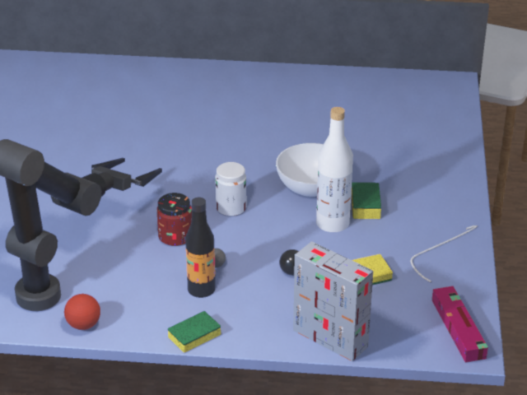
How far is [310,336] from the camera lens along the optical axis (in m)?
2.587

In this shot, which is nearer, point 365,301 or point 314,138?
point 365,301

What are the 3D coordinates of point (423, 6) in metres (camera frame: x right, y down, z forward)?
(0.423, -0.504, 3.364)

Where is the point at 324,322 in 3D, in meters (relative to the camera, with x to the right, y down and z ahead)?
(0.121, 0.250, 2.537)

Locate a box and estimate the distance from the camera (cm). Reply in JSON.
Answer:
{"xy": [459, 324], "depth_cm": 258.0}

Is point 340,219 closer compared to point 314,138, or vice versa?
point 340,219

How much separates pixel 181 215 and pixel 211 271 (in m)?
0.186

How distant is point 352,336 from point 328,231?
431 mm

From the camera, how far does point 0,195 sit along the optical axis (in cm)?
299.4

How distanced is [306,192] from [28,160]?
74.9cm

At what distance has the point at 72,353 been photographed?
2.579 m

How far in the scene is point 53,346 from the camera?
2574 mm

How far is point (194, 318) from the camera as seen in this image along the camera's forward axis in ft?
8.537

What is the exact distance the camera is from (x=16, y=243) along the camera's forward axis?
2.582m

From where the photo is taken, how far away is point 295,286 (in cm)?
254.1

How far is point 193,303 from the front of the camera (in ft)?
8.799

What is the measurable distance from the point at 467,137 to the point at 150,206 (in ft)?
2.732
